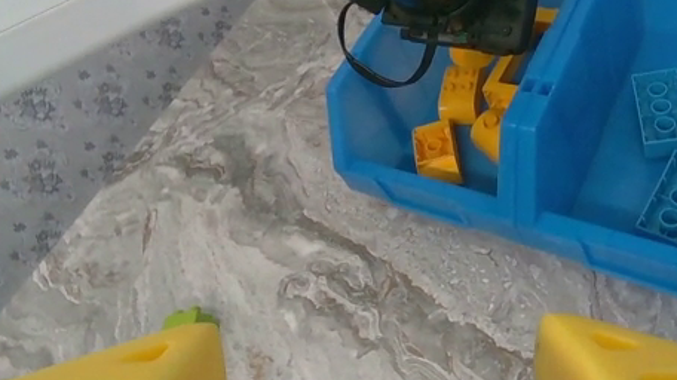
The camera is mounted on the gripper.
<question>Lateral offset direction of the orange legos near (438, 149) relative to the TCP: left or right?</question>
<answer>right</answer>
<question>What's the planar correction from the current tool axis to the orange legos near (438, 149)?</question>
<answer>right: 5.4 cm, then down: 14.2 cm</answer>
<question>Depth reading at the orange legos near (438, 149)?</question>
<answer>roughly 46.4 cm</answer>
